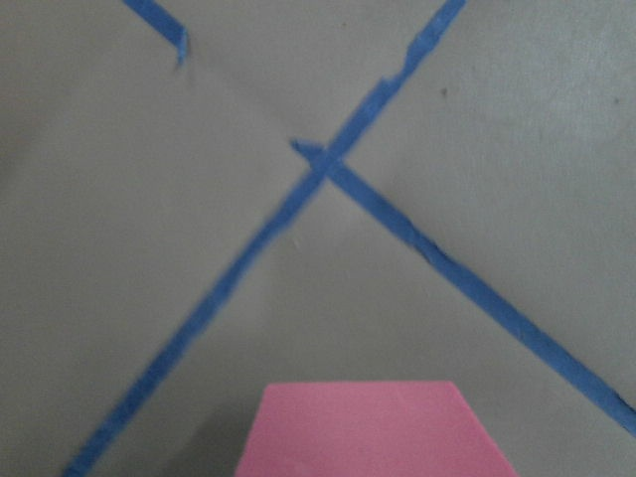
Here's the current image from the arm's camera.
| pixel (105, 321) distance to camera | 22 cm |
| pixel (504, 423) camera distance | 20 cm |
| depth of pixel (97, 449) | 22 cm |
